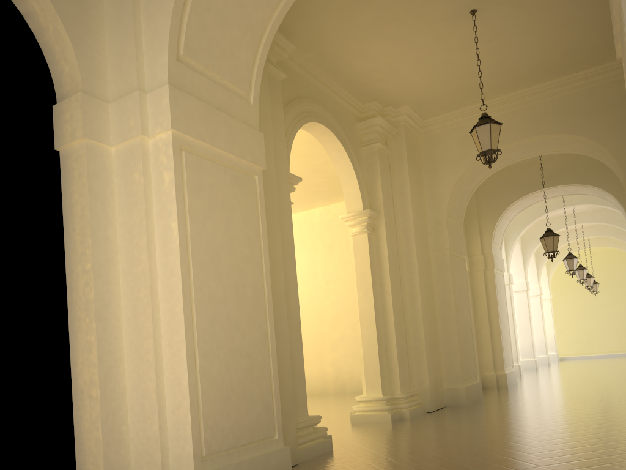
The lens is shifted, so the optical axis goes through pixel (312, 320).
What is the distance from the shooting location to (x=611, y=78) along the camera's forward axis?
10.5 meters

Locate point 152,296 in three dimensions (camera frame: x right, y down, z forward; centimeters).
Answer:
(-148, -22, 494)

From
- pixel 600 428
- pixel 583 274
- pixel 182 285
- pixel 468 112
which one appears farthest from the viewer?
pixel 583 274

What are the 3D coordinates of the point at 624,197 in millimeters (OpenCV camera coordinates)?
(8340, -3278, 14336)

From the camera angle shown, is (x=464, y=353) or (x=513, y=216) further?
(x=513, y=216)

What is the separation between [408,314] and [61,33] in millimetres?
8368

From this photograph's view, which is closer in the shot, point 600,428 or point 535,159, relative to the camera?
point 600,428

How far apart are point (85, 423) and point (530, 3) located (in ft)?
28.7

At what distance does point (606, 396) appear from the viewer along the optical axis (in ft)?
38.3

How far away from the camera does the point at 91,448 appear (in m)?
4.86

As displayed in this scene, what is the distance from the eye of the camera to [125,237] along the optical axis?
16.8 feet

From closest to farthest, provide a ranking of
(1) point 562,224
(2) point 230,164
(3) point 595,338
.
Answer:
(2) point 230,164 < (1) point 562,224 < (3) point 595,338

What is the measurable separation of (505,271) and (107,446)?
18.8 meters

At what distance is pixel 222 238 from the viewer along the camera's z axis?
17.8ft

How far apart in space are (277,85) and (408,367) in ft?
20.3

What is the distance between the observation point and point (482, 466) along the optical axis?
6051 millimetres

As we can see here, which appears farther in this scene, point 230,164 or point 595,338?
point 595,338

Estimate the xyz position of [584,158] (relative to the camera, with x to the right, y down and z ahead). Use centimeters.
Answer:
(752, -448, 1485)

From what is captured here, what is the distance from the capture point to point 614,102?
10540 mm

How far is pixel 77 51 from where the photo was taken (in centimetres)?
500

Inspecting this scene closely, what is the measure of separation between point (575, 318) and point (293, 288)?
32.1 m

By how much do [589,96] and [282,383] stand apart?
29.1ft

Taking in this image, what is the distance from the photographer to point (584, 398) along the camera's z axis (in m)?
11.7
